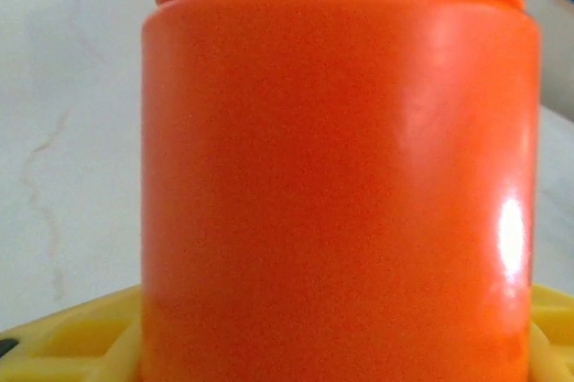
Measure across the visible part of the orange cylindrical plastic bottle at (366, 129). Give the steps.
Real size: about 5.3 cm
Edge pixels: (143, 129), (535, 130)
Size in the image = sqrt((535 - 143)^2 + (130 - 129)^2) = 392 px
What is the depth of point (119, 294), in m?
0.08
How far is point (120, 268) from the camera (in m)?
0.26
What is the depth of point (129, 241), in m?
0.27
